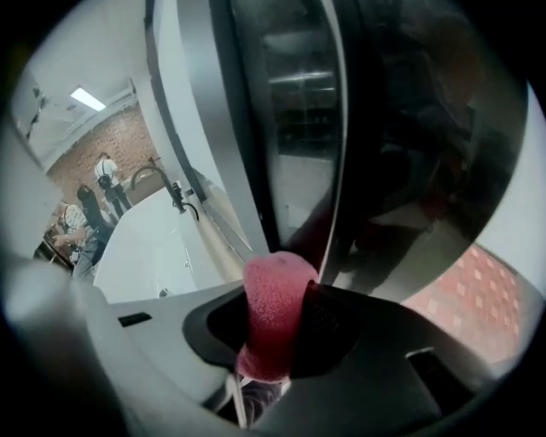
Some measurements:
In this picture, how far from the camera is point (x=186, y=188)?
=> Maybe 1869 mm.
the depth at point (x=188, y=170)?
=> I'd say 1181 mm.
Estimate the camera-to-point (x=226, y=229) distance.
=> The camera is 967 mm from point (x=226, y=229).
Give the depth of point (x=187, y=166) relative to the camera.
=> Depth: 1156 mm.
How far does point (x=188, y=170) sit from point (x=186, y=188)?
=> Straight line: 881 mm.
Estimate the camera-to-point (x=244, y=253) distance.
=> About 767 mm from the camera.
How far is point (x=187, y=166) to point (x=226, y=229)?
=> I get 838 mm.
